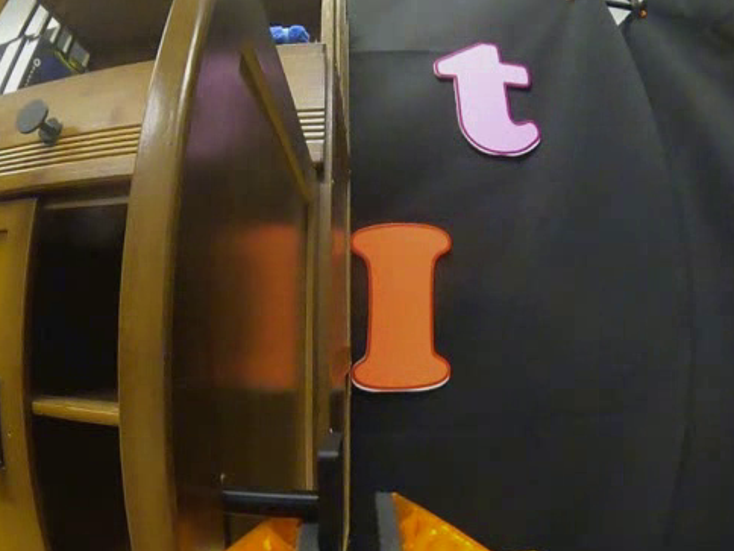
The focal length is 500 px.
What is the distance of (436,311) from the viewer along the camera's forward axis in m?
0.857

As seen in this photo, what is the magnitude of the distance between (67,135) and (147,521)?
17.49 inches

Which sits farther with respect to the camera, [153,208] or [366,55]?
[366,55]

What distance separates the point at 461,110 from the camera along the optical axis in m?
0.920

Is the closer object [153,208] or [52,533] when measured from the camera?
[153,208]

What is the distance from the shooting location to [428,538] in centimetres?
10.7

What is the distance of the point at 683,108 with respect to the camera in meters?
0.853

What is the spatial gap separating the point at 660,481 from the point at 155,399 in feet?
3.205

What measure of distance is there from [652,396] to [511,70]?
0.807 m

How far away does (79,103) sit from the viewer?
41.1cm

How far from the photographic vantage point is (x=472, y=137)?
0.910 metres

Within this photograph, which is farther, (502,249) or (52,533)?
(502,249)

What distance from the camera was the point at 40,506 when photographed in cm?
35.2

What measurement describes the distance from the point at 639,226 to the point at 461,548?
94.0cm

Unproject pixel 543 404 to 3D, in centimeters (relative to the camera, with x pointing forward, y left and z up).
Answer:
(81.4, -32.3, -26.1)

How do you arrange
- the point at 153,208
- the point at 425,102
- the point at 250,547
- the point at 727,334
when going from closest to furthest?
the point at 250,547, the point at 153,208, the point at 727,334, the point at 425,102

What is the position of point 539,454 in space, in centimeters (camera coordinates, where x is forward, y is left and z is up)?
(79.4, -31.9, -36.5)

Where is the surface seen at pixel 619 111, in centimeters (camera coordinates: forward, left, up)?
(91.9, -56.2, 41.2)

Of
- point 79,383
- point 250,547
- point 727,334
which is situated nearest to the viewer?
point 250,547

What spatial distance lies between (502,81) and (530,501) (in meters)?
0.950

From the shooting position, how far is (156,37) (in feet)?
2.798

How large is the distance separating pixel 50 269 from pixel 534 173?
0.838 meters

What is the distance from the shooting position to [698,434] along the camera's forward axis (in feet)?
2.398
